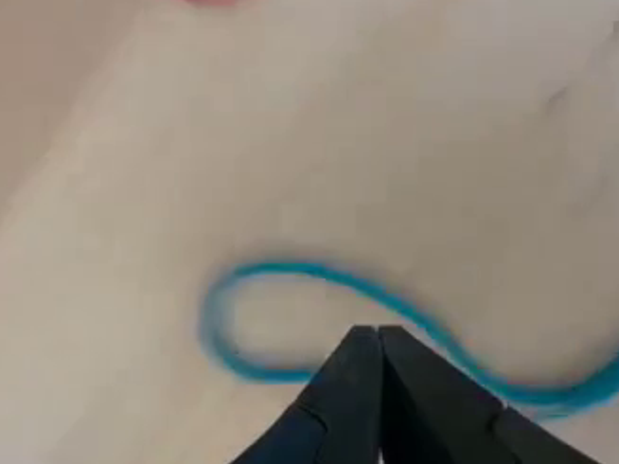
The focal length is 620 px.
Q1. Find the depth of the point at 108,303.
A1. 145 mm

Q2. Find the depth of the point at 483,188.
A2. 128 mm

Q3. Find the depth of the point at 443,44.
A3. 123 mm

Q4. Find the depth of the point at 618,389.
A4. 133 mm

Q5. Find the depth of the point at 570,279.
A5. 129 mm

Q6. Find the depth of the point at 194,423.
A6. 149 mm

